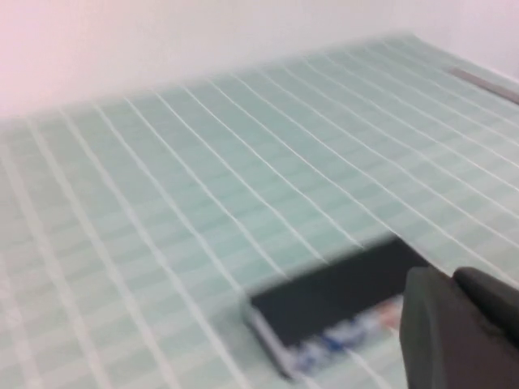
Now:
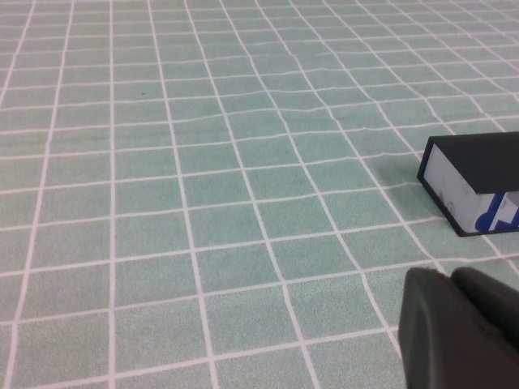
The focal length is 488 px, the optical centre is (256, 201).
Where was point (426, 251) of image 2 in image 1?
out of view
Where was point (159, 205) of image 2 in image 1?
out of view
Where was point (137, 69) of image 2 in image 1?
out of view
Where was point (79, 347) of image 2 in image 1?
out of view
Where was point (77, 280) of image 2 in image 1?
out of view
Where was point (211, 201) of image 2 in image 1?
out of view
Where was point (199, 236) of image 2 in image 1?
out of view
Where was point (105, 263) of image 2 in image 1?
out of view
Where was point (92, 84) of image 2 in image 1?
out of view
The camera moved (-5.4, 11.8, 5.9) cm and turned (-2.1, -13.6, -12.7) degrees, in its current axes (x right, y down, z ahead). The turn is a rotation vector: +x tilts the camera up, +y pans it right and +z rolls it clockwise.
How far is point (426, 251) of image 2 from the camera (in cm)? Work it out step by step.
Same point in image 1: out of view, so can't triangulate
Depth by eye: about 32.3 cm
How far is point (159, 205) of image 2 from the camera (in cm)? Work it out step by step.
Same point in image 1: out of view, so can't triangulate
Depth by eye: about 34.9 cm
